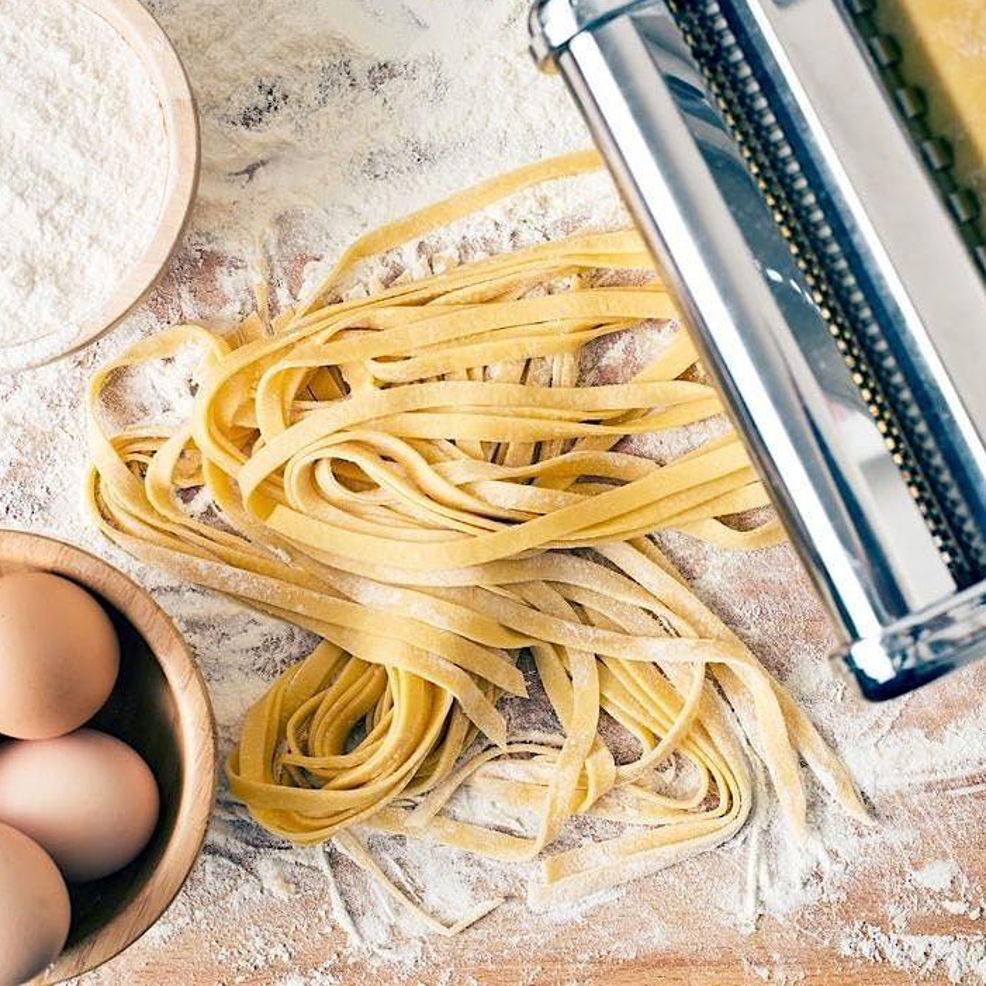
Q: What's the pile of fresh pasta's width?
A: ~22.2 centimeters
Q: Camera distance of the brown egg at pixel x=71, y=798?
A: ~56.6 centimeters
